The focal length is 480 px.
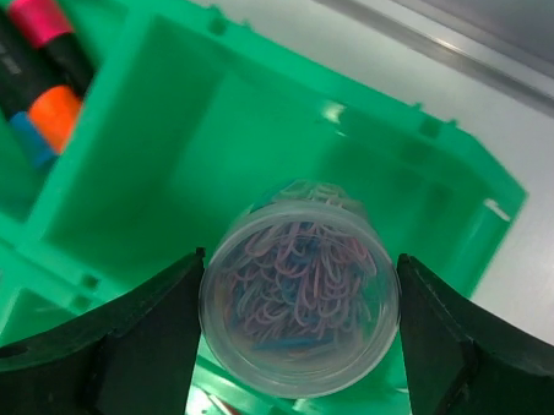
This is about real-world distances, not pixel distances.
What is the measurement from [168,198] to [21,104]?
9.3 cm

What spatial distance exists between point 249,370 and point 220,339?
1.3cm

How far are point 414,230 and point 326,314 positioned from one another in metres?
0.115

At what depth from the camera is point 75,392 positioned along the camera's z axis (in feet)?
0.240

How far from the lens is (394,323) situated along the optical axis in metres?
0.139

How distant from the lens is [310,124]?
0.255 m

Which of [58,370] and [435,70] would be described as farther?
[435,70]

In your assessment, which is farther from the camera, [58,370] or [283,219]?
[283,219]

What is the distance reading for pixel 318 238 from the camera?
14.2 cm

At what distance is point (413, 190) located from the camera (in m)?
0.242

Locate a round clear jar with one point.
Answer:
(299, 305)

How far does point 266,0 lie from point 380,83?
7.9 centimetres

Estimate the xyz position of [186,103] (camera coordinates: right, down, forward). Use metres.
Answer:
(-0.045, -0.052, 0.245)

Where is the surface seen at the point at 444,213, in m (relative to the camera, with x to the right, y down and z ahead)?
(0.083, 0.003, 0.234)

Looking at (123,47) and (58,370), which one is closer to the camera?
(58,370)

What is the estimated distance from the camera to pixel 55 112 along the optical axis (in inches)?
10.29

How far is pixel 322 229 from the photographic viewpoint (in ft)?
0.464

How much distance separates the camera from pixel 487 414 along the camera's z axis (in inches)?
2.60
